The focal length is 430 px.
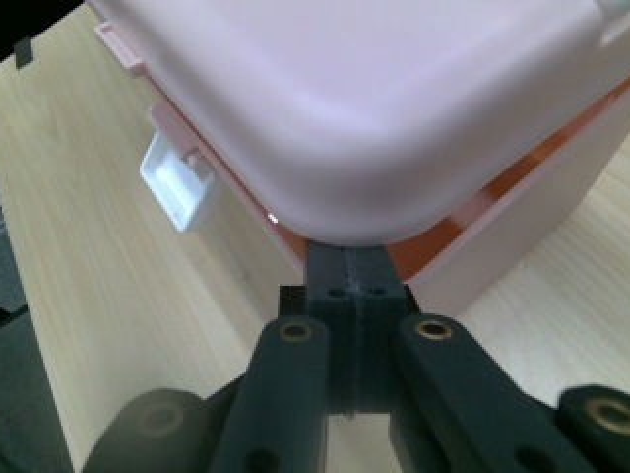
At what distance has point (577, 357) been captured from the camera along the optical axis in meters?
0.21

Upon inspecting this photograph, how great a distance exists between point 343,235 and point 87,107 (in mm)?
389

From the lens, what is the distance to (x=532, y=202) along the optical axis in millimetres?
164

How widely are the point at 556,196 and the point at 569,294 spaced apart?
0.07 meters

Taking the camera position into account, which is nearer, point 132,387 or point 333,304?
point 333,304

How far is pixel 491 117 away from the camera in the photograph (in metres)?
0.08

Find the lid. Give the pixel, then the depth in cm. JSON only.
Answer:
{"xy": [396, 97], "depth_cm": 7.6}

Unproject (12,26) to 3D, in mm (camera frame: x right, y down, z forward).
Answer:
(-718, -499, 985)

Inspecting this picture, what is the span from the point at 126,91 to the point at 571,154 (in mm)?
365

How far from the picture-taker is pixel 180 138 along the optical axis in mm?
165

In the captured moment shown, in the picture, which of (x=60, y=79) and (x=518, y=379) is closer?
(x=518, y=379)

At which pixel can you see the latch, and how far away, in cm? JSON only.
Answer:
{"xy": [178, 184], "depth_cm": 18.4}

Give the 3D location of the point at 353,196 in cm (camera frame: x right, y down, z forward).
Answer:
(0.7, -0.8, 8.1)

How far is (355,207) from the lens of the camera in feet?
0.27

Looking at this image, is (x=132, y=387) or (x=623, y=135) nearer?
(x=623, y=135)

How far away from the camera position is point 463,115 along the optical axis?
7.7cm

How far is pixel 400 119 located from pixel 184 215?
127 mm

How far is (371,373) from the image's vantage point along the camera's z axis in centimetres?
8.2

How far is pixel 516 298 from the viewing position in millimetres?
232
